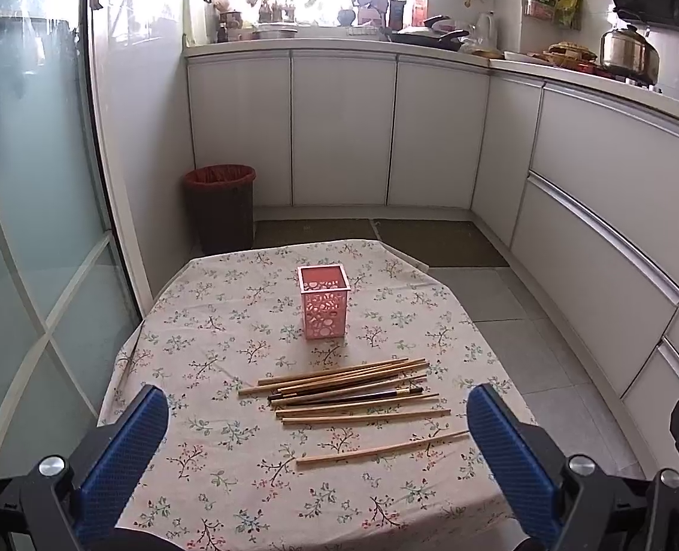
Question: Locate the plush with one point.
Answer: No plush in view

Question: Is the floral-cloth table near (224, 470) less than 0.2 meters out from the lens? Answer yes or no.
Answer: No

